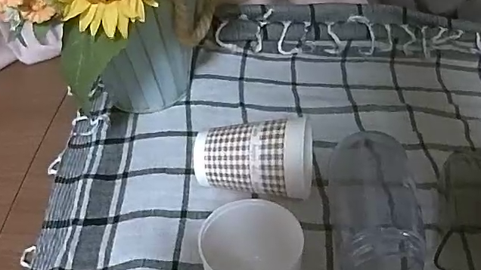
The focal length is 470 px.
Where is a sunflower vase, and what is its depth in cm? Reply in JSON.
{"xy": [148, 63], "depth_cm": 44.2}
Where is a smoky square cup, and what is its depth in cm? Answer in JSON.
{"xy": [479, 215], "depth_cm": 36.9}
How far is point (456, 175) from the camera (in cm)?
40.3
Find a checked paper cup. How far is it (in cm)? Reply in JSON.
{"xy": [254, 157], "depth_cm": 36.5}
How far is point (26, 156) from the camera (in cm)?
46.9
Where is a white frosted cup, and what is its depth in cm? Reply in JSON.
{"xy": [252, 257], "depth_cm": 30.2}
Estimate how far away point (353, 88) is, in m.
0.507
